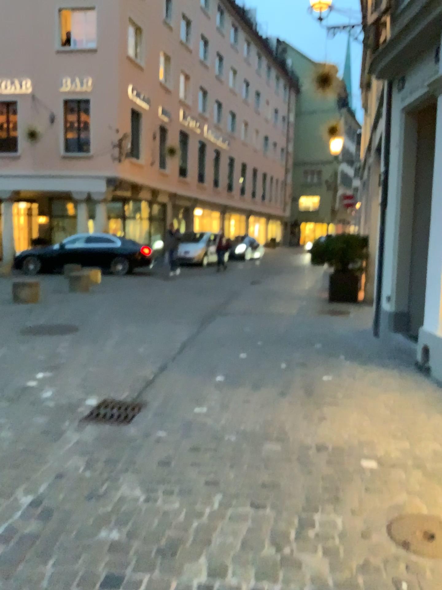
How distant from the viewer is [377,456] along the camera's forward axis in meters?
2.96

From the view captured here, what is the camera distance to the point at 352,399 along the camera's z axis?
4023mm

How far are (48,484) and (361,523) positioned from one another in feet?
5.24

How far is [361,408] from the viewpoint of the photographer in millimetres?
3801

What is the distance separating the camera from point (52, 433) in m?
3.29

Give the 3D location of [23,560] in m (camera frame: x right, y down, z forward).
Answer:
(-0.79, 1.09, 1.99)

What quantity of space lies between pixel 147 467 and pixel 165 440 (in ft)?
1.30

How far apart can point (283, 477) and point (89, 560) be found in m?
1.13

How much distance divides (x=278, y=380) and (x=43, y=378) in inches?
83.9

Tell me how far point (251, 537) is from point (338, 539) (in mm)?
375

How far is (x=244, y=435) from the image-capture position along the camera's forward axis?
3.28m

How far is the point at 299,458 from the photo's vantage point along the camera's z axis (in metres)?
2.93

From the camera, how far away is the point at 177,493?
254cm

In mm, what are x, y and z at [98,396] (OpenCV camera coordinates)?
(-997, 888, 4078)

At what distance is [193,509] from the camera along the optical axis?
7.79 ft

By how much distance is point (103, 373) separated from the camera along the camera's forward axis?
4.72 meters

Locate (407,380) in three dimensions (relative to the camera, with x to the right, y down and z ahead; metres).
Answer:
(1.72, 0.84, 4.53)
